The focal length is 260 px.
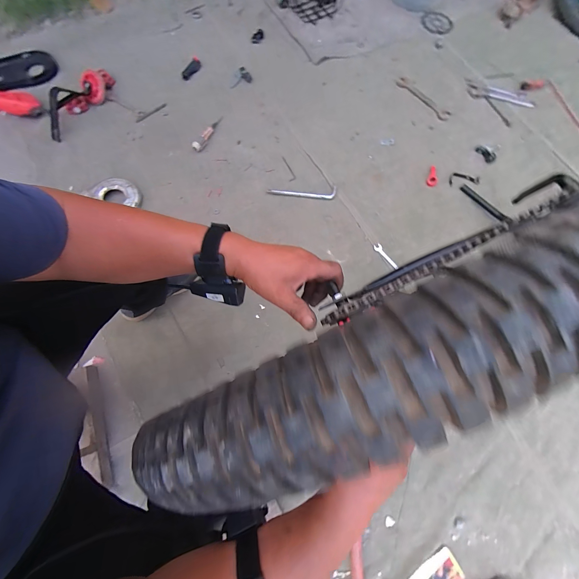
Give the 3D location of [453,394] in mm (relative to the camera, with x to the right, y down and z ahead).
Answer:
(49, 32, 78)

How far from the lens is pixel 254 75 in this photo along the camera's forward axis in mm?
1082

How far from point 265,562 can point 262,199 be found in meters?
0.884

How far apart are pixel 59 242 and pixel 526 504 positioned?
1156 millimetres

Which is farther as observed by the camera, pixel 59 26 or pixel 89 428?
pixel 59 26

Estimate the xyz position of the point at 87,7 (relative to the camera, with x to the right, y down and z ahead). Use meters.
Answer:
(-0.880, -1.228, 1.127)

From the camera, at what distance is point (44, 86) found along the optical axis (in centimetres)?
102.7

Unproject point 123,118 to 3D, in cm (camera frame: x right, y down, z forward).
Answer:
(-63.9, -65.8, 99.7)

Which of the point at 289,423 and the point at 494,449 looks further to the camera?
the point at 494,449

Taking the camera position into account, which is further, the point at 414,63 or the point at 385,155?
the point at 414,63

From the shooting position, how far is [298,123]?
3.314ft

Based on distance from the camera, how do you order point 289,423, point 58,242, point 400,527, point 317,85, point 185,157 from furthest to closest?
point 317,85 → point 185,157 → point 400,527 → point 58,242 → point 289,423

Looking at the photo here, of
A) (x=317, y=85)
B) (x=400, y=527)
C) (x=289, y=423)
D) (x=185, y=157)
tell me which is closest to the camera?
(x=289, y=423)

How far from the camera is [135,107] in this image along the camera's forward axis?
1.012 m

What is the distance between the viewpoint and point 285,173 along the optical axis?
937 millimetres

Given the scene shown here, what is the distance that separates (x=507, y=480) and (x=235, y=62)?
175.2 centimetres

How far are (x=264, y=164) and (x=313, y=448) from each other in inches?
39.49

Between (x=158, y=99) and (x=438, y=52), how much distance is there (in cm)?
118.6

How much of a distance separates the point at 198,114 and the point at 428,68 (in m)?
0.958

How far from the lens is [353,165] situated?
969 mm

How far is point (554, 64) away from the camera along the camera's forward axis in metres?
1.099

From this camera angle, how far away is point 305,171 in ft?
3.127

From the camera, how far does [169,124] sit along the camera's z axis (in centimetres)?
102.1
